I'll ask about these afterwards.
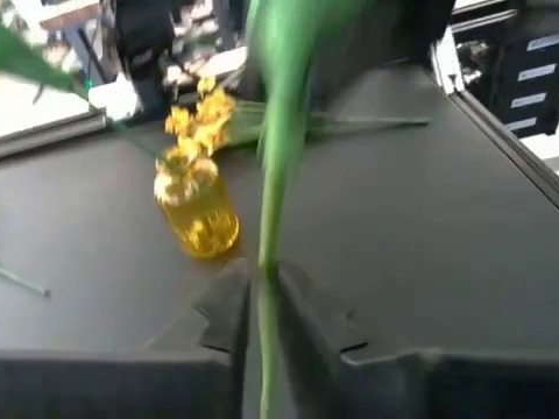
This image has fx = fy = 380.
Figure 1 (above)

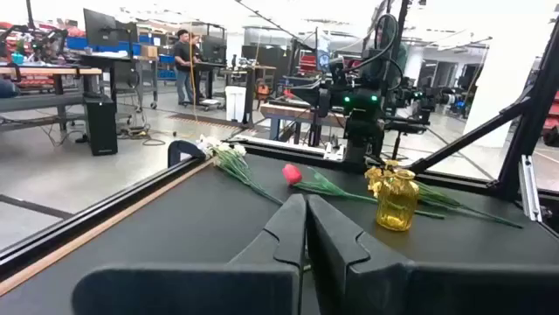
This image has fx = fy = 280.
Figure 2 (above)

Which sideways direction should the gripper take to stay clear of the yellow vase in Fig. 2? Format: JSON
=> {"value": "left"}
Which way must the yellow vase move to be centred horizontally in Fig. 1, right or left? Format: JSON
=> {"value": "right"}
